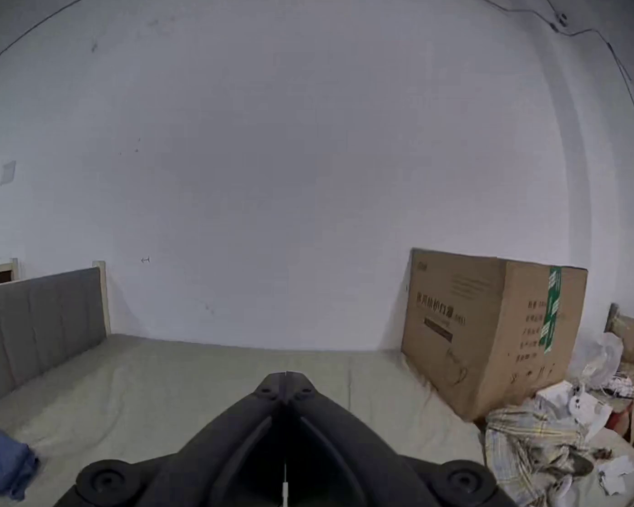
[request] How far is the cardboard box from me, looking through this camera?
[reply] approximately 24.8 inches
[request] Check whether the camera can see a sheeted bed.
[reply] yes
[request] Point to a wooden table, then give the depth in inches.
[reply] no wooden table in this image
